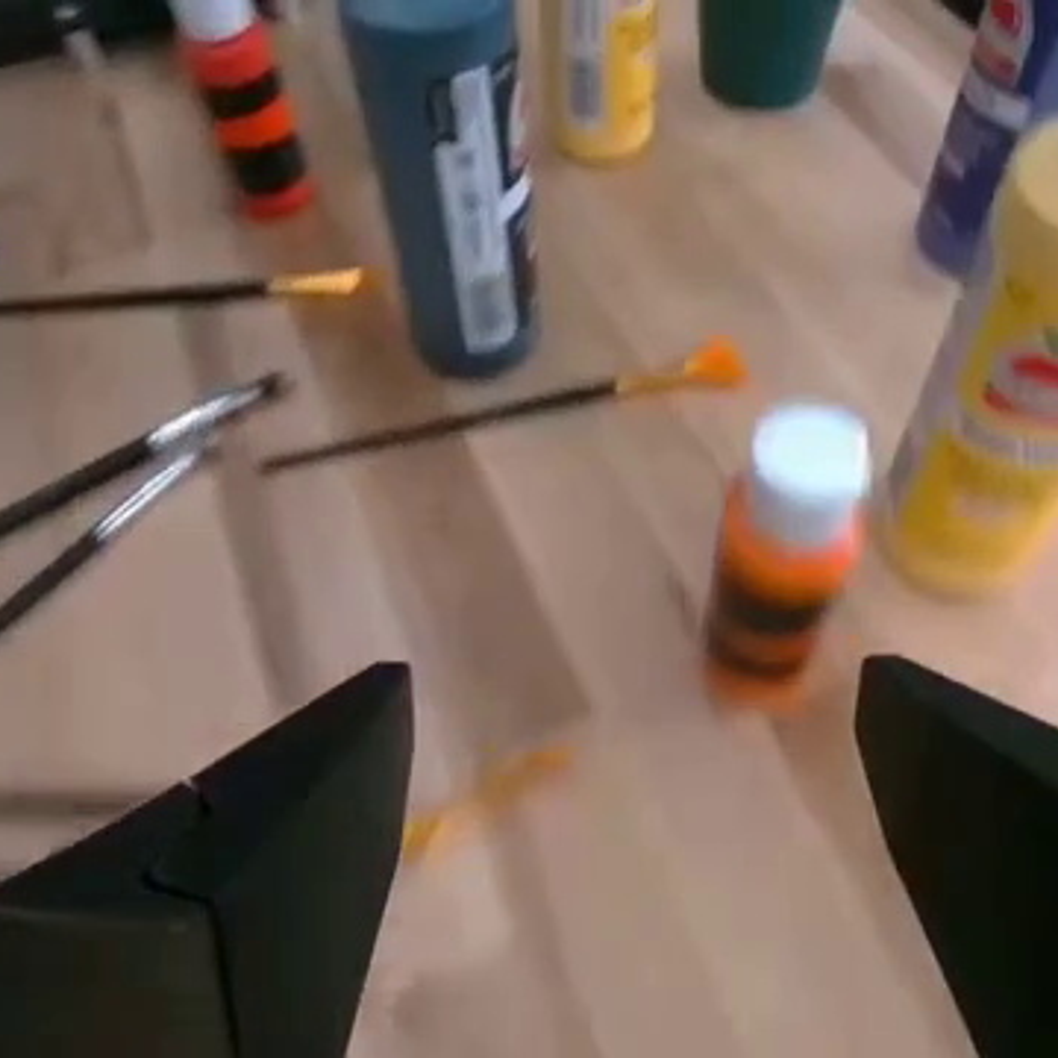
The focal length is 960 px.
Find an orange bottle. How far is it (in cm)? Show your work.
Location: (786, 559)
Opposite edges: (721, 526), (856, 555)
Size in pixels = sqrt((856 - 721)**2 + (555 - 526)**2) = 138 px
True size ~ 3.2 cm
Depth = focal length * true size / size in pixels = 960 * 3.2 / 138 = 22.3 cm
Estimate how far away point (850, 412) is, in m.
0.341
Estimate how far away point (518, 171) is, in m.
0.294
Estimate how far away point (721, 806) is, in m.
0.264
